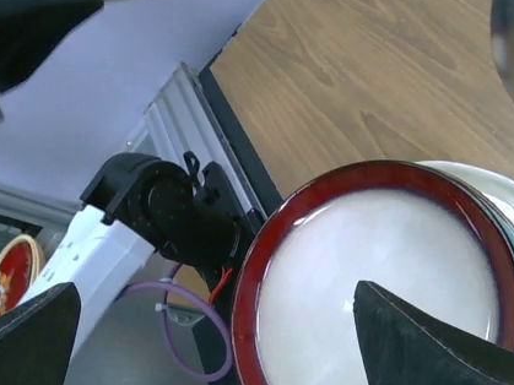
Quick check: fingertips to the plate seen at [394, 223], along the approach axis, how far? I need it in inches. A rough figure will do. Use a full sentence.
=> Projected onto the approach axis, the distance from the fingertips to the plate seen at [394, 223] comes to 5in.
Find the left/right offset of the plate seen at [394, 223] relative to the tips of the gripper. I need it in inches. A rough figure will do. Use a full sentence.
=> The left/right gap between the gripper fingers and the plate seen at [394, 223] measures 4in right.
